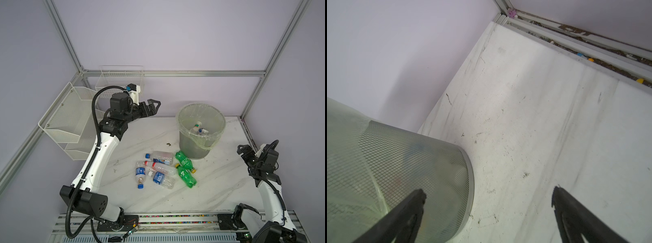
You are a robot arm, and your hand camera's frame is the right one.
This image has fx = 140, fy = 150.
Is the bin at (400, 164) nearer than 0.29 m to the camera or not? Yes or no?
Yes.
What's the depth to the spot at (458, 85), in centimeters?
47 cm.
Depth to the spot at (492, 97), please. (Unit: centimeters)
35 cm.
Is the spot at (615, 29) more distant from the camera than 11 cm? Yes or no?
Yes.
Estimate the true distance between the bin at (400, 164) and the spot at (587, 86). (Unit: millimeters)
316 mm.
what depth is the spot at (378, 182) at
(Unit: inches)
7 in.
